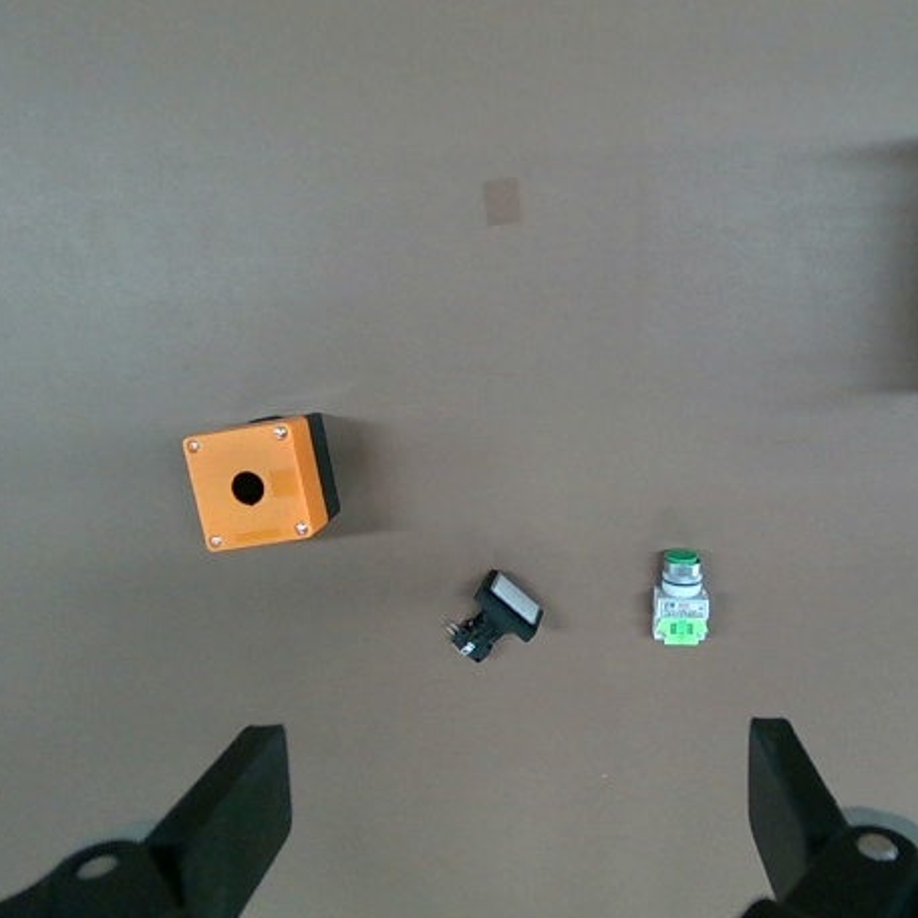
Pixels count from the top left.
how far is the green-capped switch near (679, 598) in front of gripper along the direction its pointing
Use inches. Moving straight along its axis, the tool tip reaches the level of the green-capped switch near (679, 598) after 15.1 in.
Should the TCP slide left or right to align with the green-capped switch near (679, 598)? Measured against the claw, the green-capped switch near (679, 598) lies right.
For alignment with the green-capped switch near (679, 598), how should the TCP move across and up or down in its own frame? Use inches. The alignment correction needed for the green-capped switch near (679, 598) in the tool frame is 3.3 in right and 3.2 in down.
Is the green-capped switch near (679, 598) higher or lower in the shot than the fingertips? The green-capped switch near (679, 598) is higher in the shot.
